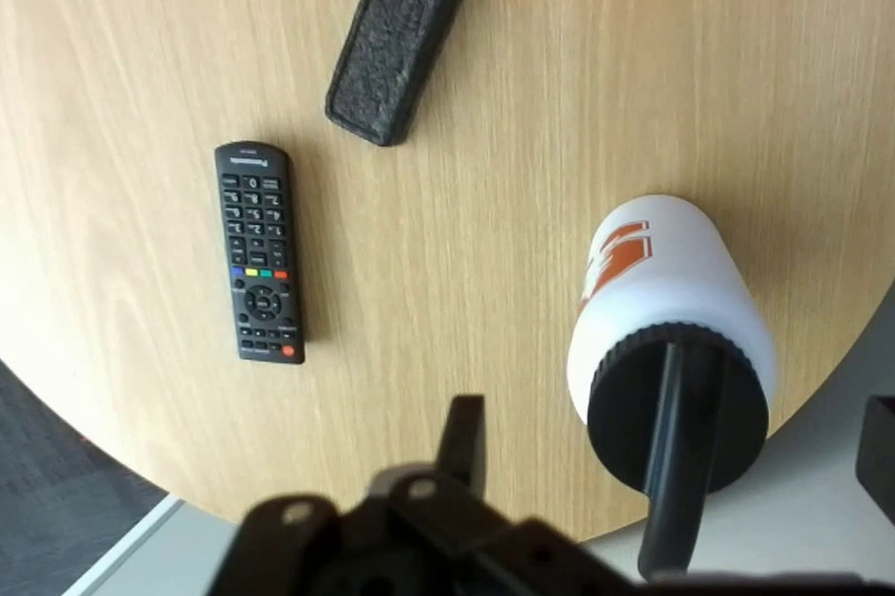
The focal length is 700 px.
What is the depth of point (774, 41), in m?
0.42
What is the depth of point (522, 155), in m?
0.46
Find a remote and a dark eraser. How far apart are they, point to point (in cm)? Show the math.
Remote: pixel (253, 164), depth ≈ 46.0 cm
Dark eraser: pixel (367, 96), depth ≈ 43.2 cm
Difference across the image ≈ 8.9 cm
Depth difference = 46.0 - 43.2 = 2.8 cm
Total distance = √(difference across the image² + depth difference²) = √(8.9² + 2.8²) = 9.3 cm
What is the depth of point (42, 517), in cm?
151.5
